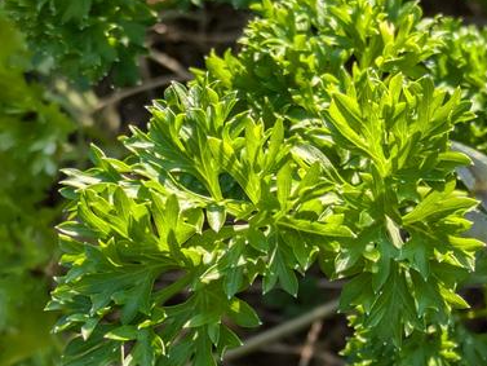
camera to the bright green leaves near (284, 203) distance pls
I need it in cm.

approximately 21.1 cm

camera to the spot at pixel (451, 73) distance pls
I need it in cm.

approximately 24.9 cm

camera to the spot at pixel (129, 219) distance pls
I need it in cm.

approximately 21.1 cm

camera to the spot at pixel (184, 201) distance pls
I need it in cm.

approximately 21.3 cm

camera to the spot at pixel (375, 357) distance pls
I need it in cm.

approximately 24.1 cm

